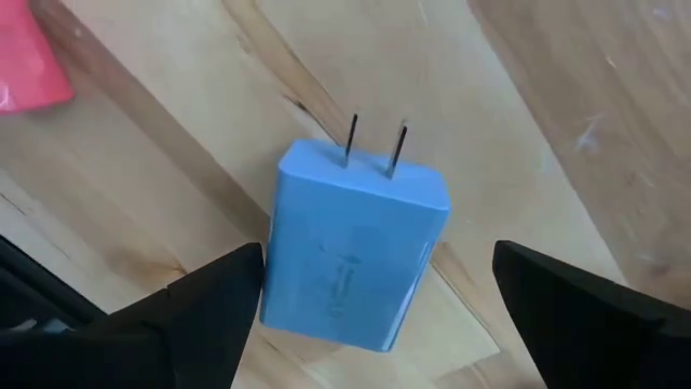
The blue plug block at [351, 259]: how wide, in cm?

4.4 cm

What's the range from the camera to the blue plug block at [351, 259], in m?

0.095 m

